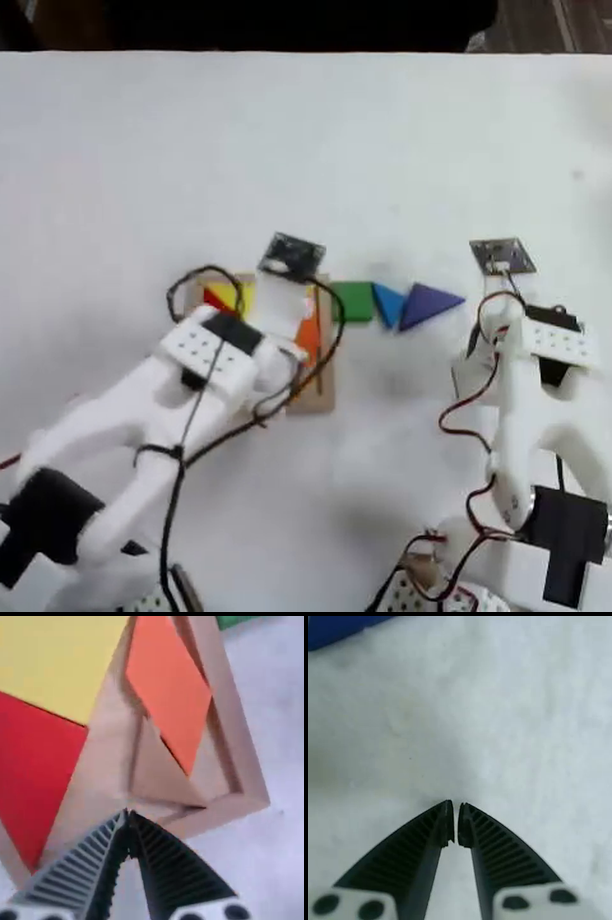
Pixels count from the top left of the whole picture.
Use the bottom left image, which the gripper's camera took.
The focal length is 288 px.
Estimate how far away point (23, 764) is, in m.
0.12
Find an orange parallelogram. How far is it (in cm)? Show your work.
Location: (171, 699)
Edges: (144, 706), (203, 673)
Size in the image = √((203 - 144)² + (706 - 673)²) = 68 px
True size ≈ 2.6 cm
Depth = focal length × true size / size in the image = 288 × 2.6 / 68 = 11.0 cm
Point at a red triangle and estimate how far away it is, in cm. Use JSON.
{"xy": [13, 762], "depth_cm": 11.6}
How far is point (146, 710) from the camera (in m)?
0.11
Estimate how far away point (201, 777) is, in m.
0.13
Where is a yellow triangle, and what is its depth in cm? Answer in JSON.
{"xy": [38, 654], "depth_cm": 10.6}
